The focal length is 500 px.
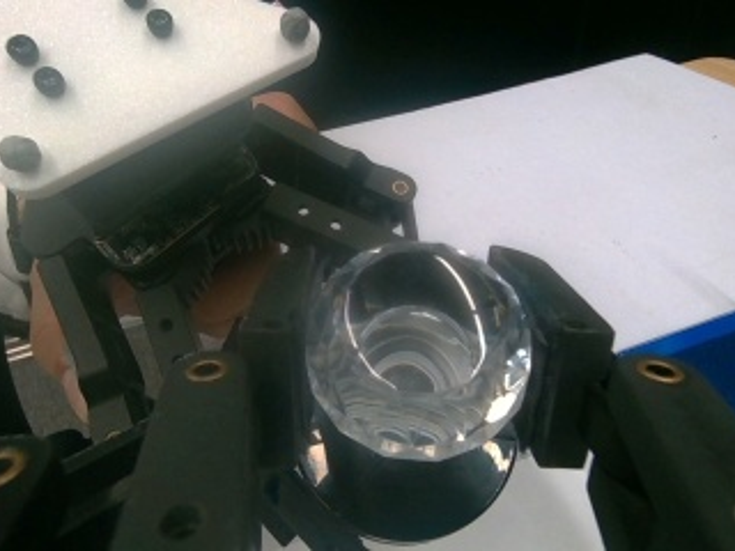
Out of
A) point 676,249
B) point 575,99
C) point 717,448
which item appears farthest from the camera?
point 575,99

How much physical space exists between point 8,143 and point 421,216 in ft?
0.940

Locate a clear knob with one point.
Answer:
(416, 350)

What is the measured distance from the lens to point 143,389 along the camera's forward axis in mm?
126

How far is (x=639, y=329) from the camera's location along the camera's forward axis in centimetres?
25.4

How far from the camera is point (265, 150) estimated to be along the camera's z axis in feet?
0.470

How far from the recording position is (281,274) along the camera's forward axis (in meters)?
0.091

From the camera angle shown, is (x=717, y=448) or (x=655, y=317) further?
(x=655, y=317)

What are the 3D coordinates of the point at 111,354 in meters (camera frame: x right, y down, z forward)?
(-0.063, 0.020, 0.122)

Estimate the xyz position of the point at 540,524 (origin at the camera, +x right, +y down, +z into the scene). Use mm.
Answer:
(66, 95, 189)

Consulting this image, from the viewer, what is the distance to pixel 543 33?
1.161 m

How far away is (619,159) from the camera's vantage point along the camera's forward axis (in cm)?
37.4

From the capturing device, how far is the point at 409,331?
3.16 inches

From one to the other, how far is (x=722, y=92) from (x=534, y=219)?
26.1 cm

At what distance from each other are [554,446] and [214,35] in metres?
0.090

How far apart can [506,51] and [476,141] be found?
2.854 feet

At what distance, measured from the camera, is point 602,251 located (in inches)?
11.82

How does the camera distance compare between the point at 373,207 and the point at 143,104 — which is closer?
the point at 143,104
